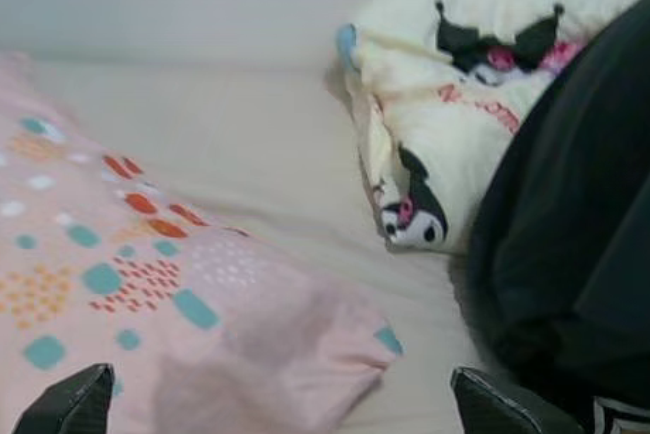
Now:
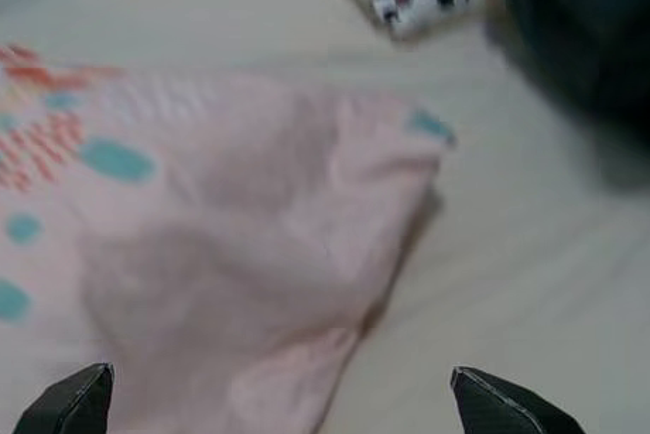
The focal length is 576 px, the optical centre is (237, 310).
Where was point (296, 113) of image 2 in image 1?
[310, 303]
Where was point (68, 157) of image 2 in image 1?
[166, 297]
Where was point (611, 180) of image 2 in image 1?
hidden
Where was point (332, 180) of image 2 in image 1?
[319, 354]
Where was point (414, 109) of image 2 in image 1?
[384, 324]
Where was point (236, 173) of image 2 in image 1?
[264, 337]
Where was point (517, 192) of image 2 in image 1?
[431, 391]
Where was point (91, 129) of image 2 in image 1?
[184, 280]
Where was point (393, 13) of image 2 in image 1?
[393, 228]
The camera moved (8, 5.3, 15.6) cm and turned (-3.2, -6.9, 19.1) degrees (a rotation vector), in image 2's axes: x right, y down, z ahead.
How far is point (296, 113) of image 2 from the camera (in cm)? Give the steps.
In image 1: (310, 303)
Lens distortion: small
With the camera's turn undone = (310, 303) rotated by (3.2, 6.9, -19.1) degrees = (369, 235)
Disparity in y = 235 - 113 = 122 px
Pixels from centre = 235 - 310 = -75 px
Depth = (focal length × move down - pixels from centre × move ahead) / disparity = (576 × 5.3 - (-75) × 15.6) / 122 = (3052.8 - (-1170)) / 122 = 4222.8 / 122 = 34.6 cm
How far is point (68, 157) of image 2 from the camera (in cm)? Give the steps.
In image 1: (166, 297)
Lens distortion: small
With the camera's turn undone = (166, 297) rotated by (3.2, 6.9, -19.1) degrees = (229, 278)
Disparity in x = 229 - 68 = 161 px
Pixels from centre = 229 - 237 = -8 px
Depth = (focal length × move right - pixels from centre × move ahead) / disparity = (576 × 8 - (-8) × 15.6) / 161 = (4608 - (-124.8)) / 161 = 4732.8 / 161 = 29.4 cm
